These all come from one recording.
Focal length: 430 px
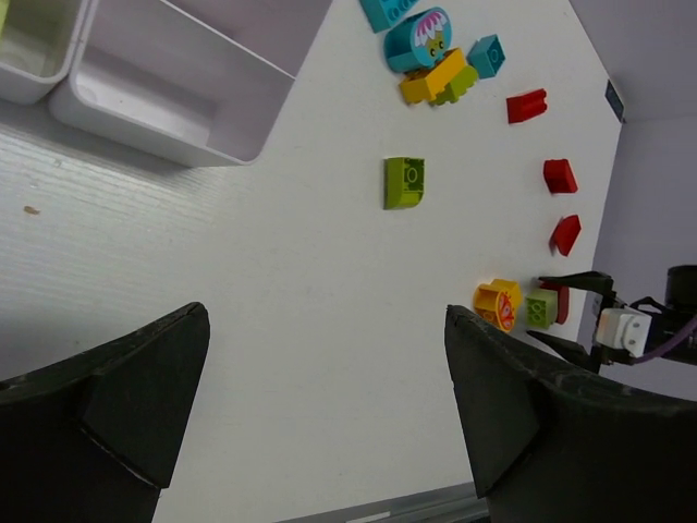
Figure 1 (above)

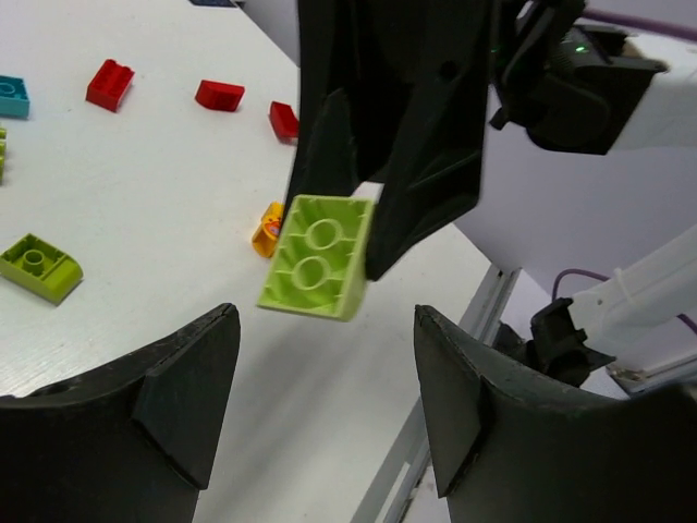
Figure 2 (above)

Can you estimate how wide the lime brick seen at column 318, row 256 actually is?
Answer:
Probably around 3.3 centimetres.
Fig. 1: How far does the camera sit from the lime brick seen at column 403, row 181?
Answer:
Approximately 40.1 centimetres.
